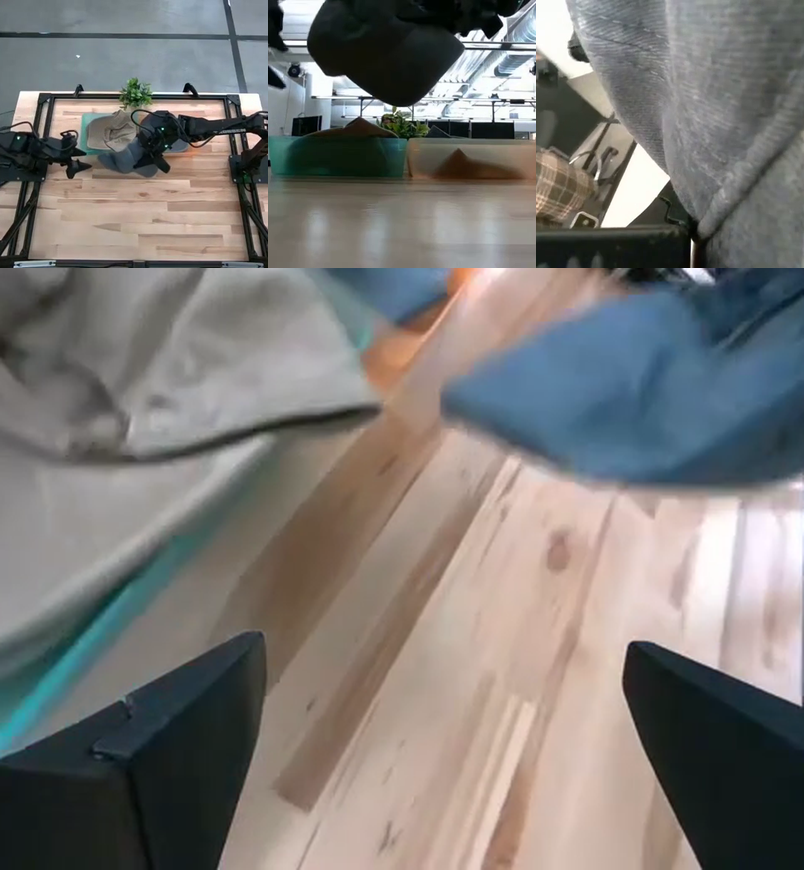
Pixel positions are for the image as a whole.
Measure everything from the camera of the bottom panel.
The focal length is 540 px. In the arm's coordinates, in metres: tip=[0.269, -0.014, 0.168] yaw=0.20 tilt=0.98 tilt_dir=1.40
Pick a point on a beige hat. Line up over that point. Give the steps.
Beige hat: at (95, 419)
Going straight down, the gripper lands at: (263, 785)
Offset right in the picture ~ -0.101 m
Offset up in the picture ~ 0.132 m
Picture right, in the arm's axes = (cos(yaw), sin(yaw)) = (cos(0.20), sin(0.20)) = (0.980, 0.199)
Picture up, in the arm's axes = (-sin(yaw), cos(yaw)) = (-0.199, 0.980)
Move = offset right * picture right + offset up * picture up = -0.101 * (0.980, 0.199) + 0.132 * (-0.199, 0.980) = (-0.125, 0.109) m
Goal = tip + move = (0.269, -0.014) + (-0.125, 0.109) = (0.144, 0.095) m
Length of the move = sqrt((-0.125)**2 + 0.109**2) = 0.166 m
Lined up before moving (within 0.02 m)? 0.166 >= 0.02, so no
